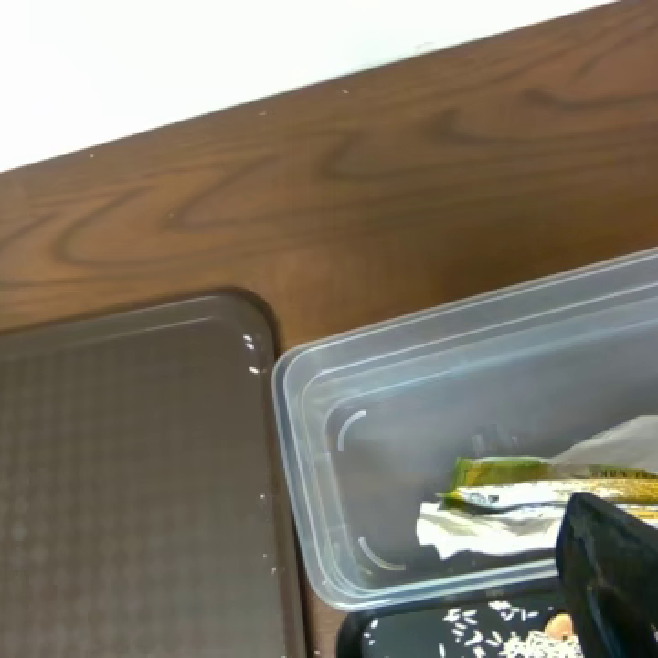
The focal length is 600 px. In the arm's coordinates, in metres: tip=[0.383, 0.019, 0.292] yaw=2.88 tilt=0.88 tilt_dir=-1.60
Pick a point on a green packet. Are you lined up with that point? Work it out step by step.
Green packet: at (496, 468)
Where the gripper would land if it went straight down: (389, 577)
Offset right in the image ≈ 0.066 m
Offset up in the image ≈ 0.057 m
Image right, in the arm's axes = (cos(yaw), sin(yaw)) = (cos(2.88), sin(2.88)) = (-0.966, 0.259)
Image up, in the arm's axes = (-sin(yaw), cos(yaw)) = (-0.259, -0.966)
Move = offset right × image right + offset up × image up = 0.066 × (-0.966, 0.259) + 0.057 × (-0.259, -0.966) = (-0.079, -0.038) m
New position = tip + move = (0.383, 0.019) + (-0.079, -0.038) = (0.304, -0.019) m
Distance to move = √((-0.079)² + (-0.038)²) = 0.088 m
Lined up (within 0.02 m)? 0.088 ≥ 0.02, so no
